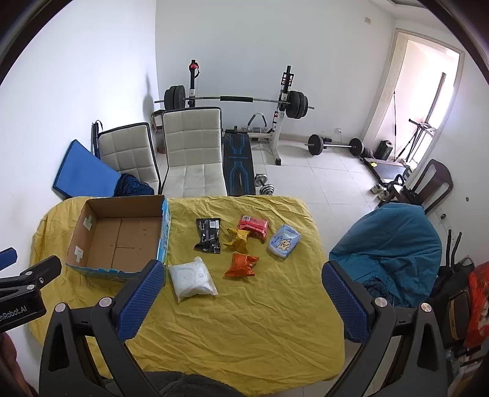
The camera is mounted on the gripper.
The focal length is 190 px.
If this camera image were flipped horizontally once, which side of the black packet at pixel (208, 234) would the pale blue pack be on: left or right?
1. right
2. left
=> 2
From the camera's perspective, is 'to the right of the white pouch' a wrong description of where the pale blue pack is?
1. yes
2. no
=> 2
